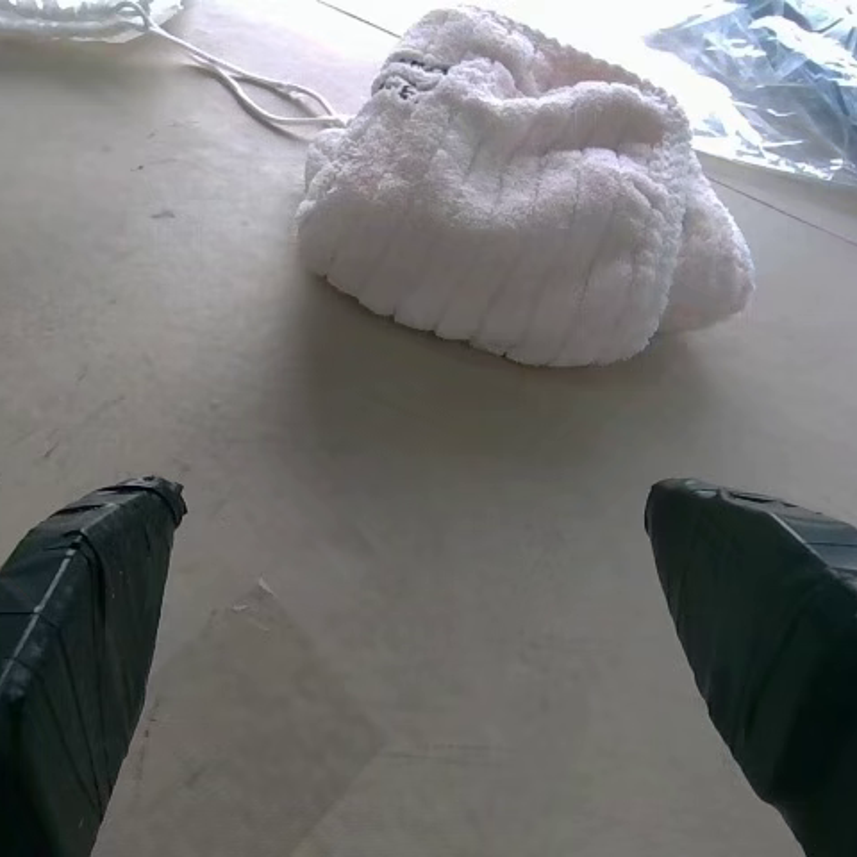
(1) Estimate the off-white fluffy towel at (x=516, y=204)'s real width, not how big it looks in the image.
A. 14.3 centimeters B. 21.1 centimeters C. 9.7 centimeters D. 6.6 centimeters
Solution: A
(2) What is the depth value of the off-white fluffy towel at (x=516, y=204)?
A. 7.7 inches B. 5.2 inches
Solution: A
